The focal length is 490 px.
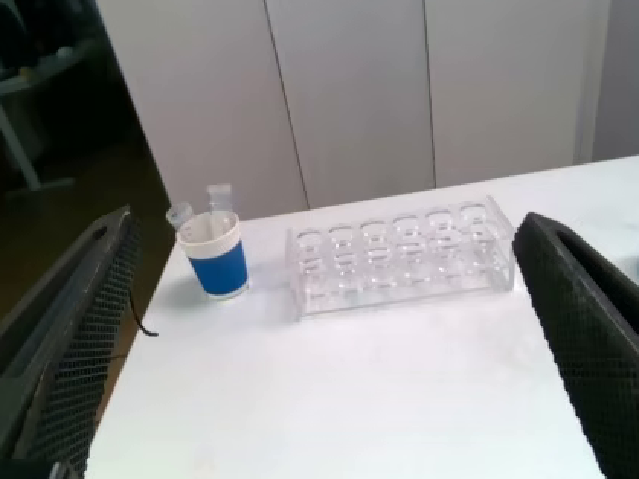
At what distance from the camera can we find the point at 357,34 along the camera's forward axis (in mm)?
1296

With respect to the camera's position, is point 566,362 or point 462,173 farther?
point 462,173

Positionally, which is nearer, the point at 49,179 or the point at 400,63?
the point at 400,63

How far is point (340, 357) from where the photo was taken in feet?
1.633

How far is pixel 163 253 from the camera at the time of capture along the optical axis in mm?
2229

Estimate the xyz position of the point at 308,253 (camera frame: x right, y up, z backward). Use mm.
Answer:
(-13, -16, -553)

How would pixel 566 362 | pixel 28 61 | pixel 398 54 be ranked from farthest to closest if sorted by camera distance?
pixel 28 61 > pixel 398 54 > pixel 566 362

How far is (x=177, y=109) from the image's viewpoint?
4.190 ft

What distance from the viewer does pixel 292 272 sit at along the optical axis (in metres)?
0.546

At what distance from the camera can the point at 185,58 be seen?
4.021 ft

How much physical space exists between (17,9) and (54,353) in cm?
392.8

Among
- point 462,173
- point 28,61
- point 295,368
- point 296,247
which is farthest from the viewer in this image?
point 28,61

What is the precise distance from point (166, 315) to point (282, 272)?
15.6cm

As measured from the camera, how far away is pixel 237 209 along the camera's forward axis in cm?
147.7

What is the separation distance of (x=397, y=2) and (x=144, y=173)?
87.94 inches

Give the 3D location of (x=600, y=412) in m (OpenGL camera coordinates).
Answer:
(0.049, -0.030, -0.089)

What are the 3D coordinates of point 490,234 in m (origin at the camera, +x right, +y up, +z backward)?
(0.174, 0.005, -0.519)

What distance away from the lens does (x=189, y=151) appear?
52.83 inches

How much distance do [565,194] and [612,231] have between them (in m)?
0.094

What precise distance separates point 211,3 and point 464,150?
77.2 centimetres

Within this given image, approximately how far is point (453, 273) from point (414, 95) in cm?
96.3

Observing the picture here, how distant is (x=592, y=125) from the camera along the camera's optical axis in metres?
1.173
